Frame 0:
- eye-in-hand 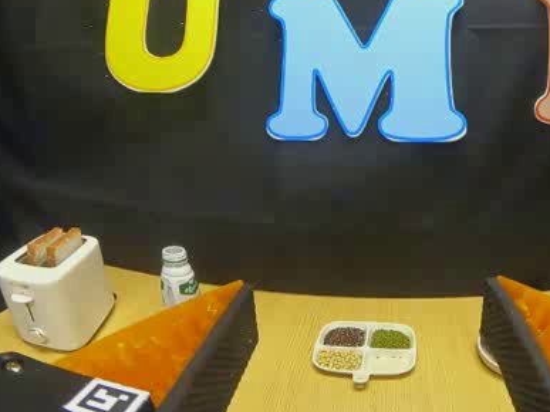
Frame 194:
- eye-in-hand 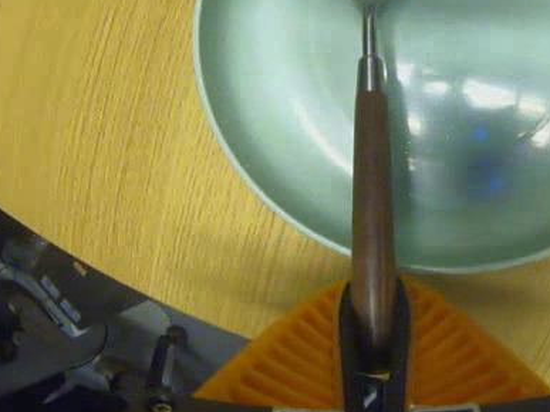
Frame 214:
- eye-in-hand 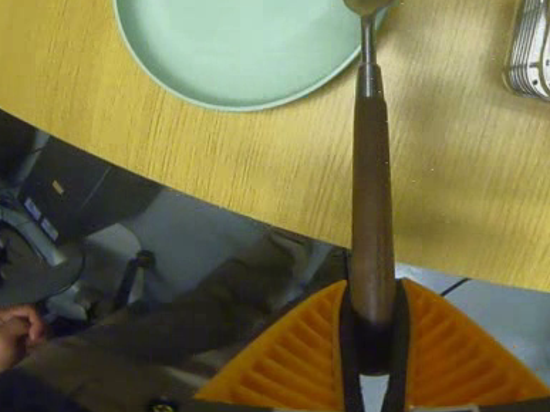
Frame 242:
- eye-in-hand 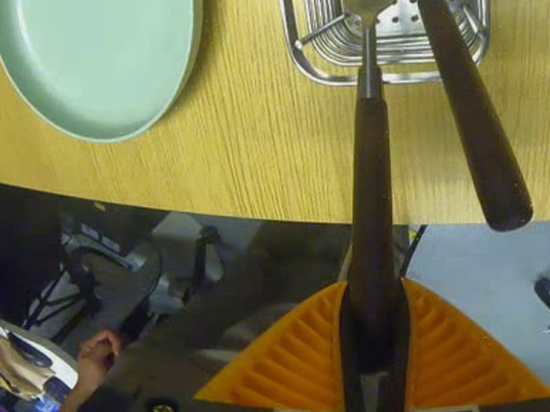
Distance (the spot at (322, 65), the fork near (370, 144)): 13 cm
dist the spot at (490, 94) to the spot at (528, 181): 7 cm
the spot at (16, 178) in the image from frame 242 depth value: 45 cm
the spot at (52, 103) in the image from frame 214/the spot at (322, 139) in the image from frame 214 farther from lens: The spot at (52, 103) in the image from frame 214
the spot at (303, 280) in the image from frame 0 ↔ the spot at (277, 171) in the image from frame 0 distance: 26 cm
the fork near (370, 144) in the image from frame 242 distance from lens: 16 cm
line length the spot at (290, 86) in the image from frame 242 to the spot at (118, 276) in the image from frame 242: 163 cm
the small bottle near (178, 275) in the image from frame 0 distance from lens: 70 cm
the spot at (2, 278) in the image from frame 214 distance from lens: 144 cm
